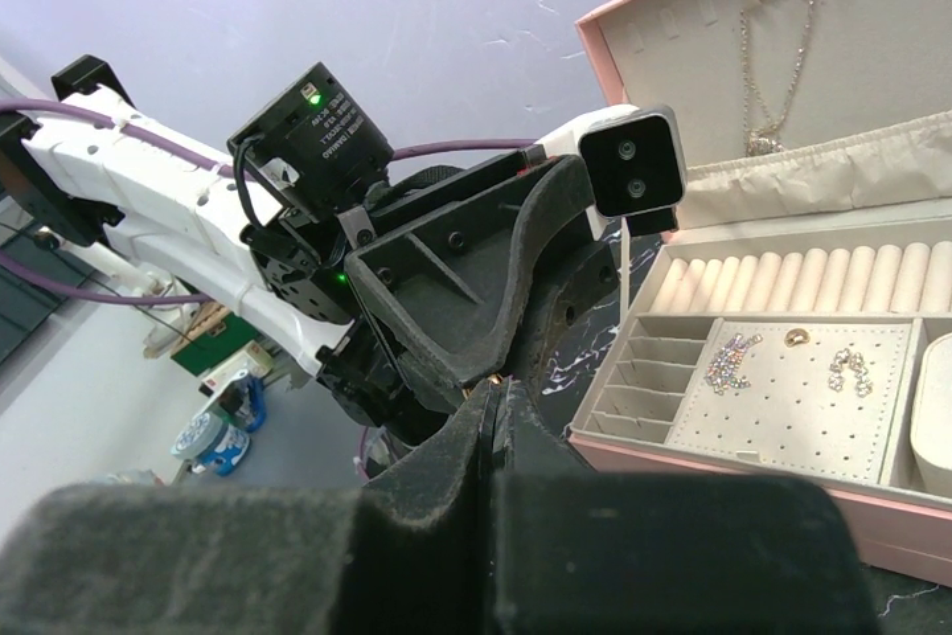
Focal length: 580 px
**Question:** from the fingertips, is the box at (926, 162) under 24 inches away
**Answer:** yes

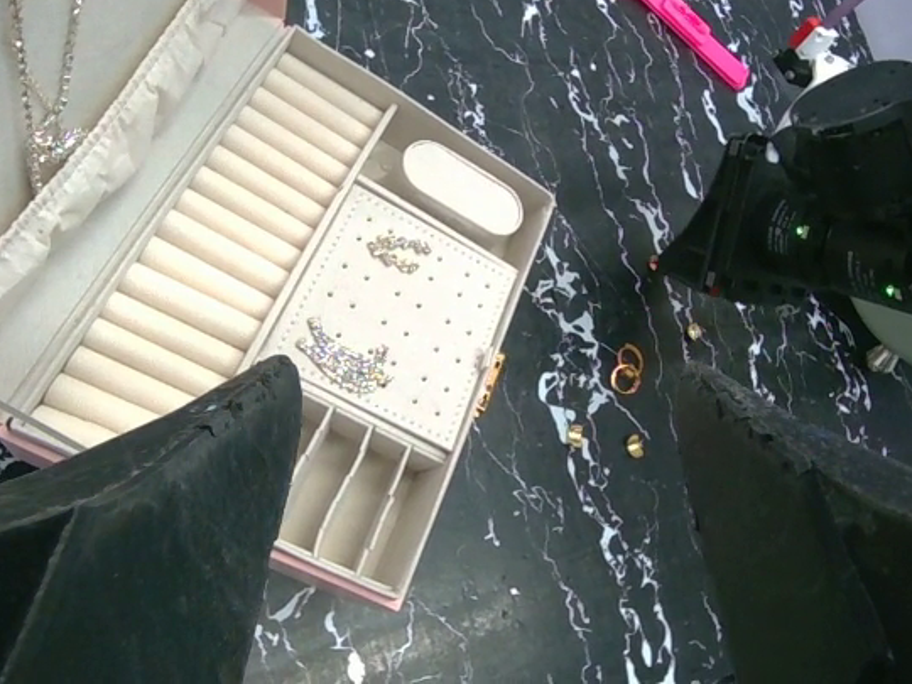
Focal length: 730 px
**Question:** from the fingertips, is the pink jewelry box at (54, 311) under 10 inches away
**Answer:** yes

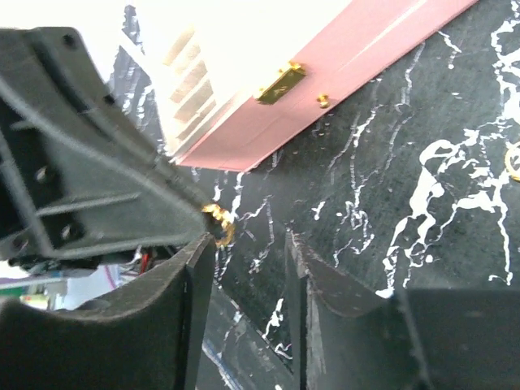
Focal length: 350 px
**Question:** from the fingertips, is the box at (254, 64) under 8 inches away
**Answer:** yes

